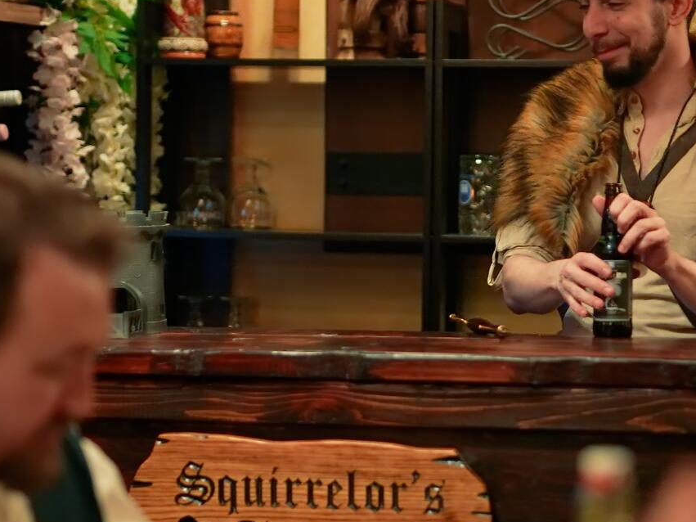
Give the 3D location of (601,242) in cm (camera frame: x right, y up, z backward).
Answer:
(56, 4, -379)

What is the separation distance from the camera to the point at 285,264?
5780mm

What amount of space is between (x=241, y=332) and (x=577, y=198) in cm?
94

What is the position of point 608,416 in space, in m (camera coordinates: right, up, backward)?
(0.45, -0.27, -2.99)

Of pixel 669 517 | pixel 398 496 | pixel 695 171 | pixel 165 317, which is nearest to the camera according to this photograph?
pixel 669 517

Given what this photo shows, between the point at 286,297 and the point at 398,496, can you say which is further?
the point at 286,297

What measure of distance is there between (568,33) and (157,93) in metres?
1.35

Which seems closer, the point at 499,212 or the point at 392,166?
the point at 499,212

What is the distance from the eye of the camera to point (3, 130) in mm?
4580

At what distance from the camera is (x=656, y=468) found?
299cm

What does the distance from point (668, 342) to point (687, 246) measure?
73cm

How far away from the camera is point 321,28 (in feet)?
18.7

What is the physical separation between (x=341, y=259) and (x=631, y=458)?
9.40 ft

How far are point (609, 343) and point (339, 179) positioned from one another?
97.6 inches

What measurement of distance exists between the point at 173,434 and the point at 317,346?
0.31 m

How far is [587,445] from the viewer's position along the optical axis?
9.90 ft

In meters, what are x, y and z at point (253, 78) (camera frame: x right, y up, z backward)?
(-0.31, 0.61, -5.77)

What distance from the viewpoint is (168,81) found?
5755 mm

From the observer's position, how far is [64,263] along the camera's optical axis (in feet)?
5.44

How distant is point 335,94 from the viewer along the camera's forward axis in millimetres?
5660

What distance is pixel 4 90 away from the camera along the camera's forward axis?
18.0 feet

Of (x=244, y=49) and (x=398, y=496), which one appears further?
(x=244, y=49)

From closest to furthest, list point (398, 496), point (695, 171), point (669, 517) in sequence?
point (669, 517)
point (398, 496)
point (695, 171)
